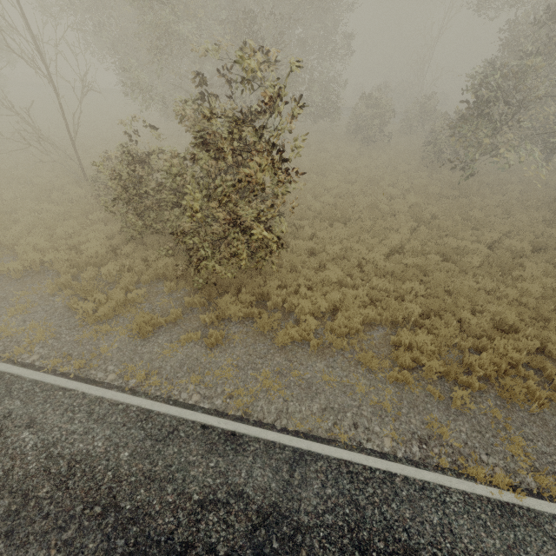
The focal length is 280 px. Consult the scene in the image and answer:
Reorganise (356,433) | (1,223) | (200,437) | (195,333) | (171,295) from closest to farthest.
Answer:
1. (200,437)
2. (356,433)
3. (195,333)
4. (171,295)
5. (1,223)

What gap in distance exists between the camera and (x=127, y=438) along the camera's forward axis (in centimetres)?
510

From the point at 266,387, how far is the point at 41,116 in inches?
1208

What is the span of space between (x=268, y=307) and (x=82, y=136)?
68.9 ft

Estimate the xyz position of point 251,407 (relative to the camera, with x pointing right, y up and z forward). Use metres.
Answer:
(-0.55, -2.72, 5.81)

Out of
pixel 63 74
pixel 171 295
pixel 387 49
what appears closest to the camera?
pixel 171 295

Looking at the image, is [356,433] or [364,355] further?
[364,355]

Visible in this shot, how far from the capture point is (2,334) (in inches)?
273

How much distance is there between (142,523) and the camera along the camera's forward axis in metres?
4.18

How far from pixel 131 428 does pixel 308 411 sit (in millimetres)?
3459

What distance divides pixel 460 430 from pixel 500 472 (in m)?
0.82

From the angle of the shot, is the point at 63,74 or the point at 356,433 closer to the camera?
the point at 356,433

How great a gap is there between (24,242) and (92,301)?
4.13 metres

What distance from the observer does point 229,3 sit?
16.6 m

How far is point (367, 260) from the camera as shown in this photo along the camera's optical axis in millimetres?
9742

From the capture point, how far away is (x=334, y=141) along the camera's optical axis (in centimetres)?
2133

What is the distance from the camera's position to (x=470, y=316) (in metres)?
7.70

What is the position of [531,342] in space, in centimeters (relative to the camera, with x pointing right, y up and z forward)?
(661, -169, 725)

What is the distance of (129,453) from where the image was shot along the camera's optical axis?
4.91 m

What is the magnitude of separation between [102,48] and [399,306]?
24.4m

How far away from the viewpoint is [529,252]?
10570mm

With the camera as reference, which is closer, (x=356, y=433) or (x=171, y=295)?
(x=356, y=433)
